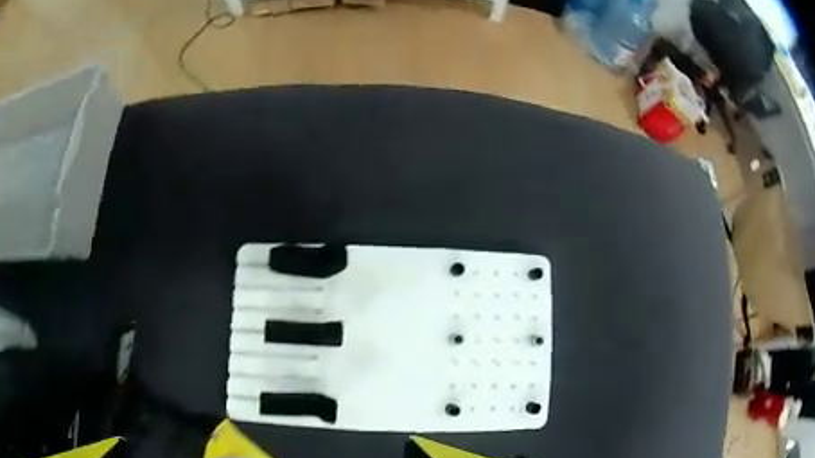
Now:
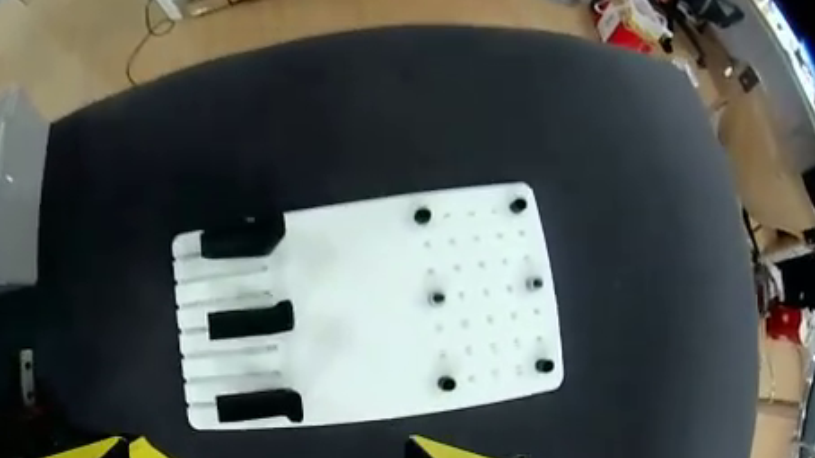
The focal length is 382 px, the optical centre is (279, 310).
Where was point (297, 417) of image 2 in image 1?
[330, 419]
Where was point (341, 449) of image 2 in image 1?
[356, 452]
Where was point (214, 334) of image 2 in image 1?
[269, 338]
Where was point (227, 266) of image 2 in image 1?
[287, 281]
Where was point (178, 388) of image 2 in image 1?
[223, 380]
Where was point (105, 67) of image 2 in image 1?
[159, 48]
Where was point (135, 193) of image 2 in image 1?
[205, 196]
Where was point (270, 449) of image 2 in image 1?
[293, 445]
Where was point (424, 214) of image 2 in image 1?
[459, 268]
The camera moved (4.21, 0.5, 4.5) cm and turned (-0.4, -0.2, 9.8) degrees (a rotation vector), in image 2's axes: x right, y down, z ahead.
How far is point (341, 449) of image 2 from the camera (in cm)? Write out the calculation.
In image 1: (356, 452)
Lens distortion: too large to triangulate
Estimated depth ≈ 27.0 cm
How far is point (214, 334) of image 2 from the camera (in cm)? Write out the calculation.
In image 1: (269, 338)
Lens distortion: small
With the camera's turn undone = (269, 338) rotated by (0.4, 0.2, -9.8) degrees = (275, 337)
Disparity in x = 275 − 214 = 61 px
Pixels from centre = 275 − 279 = -4 px
Depth = (focal length × move right − pixels from centre × move ahead) ÷ disparity = (382 × 4.21 − (-4) × 4.5) ÷ 61 = (1608.22 − (-18)) ÷ 61 = 1626.22 ÷ 61 = 26.7 cm
